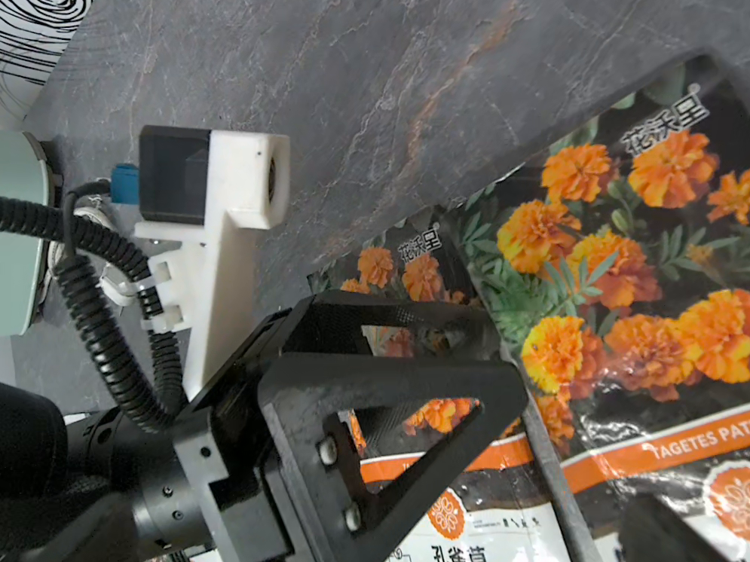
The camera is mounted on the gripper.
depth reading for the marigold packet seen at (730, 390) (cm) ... 17.2
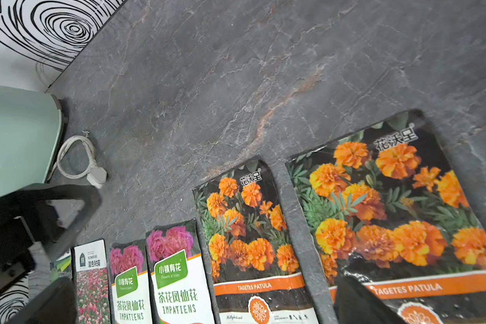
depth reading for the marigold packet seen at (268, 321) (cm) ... 25.6
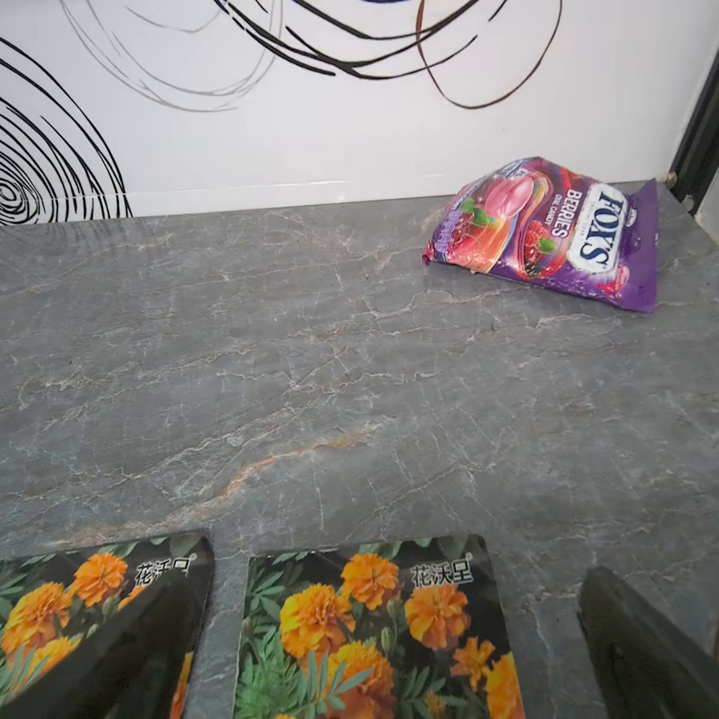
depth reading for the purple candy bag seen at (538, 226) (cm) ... 30.7
